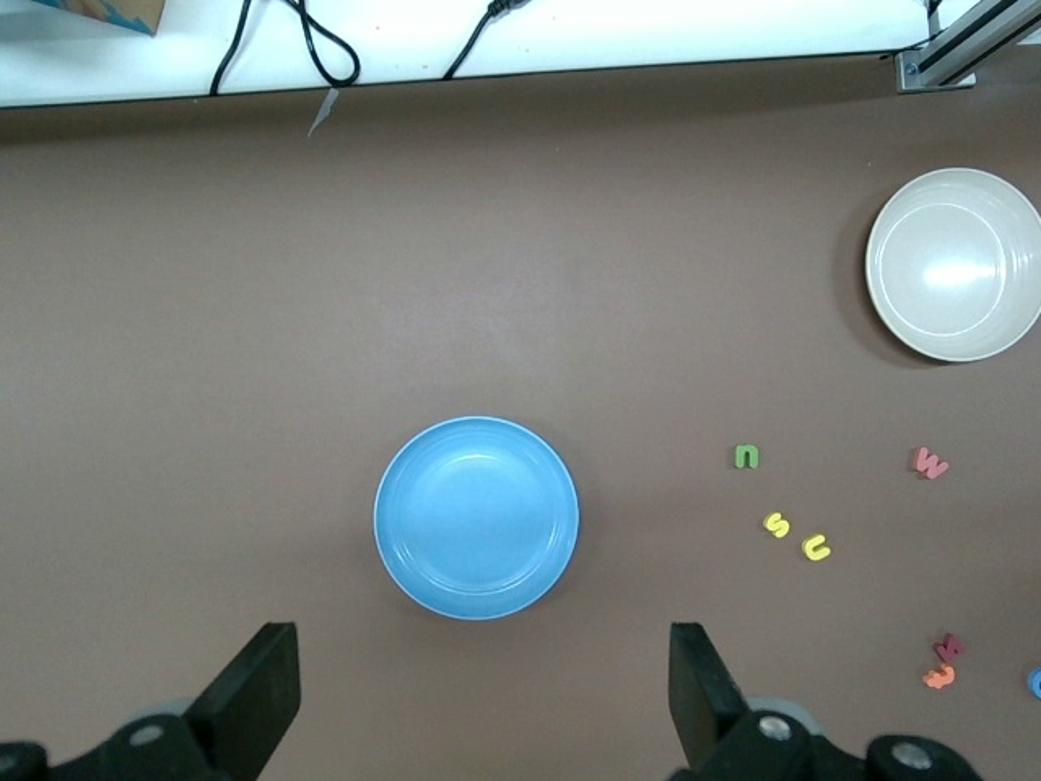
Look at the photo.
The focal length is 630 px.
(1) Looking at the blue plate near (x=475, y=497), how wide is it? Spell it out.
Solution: twenty centimetres
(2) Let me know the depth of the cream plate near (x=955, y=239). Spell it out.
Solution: sixty-five centimetres
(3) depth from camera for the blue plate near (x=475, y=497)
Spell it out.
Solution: sixty-three centimetres
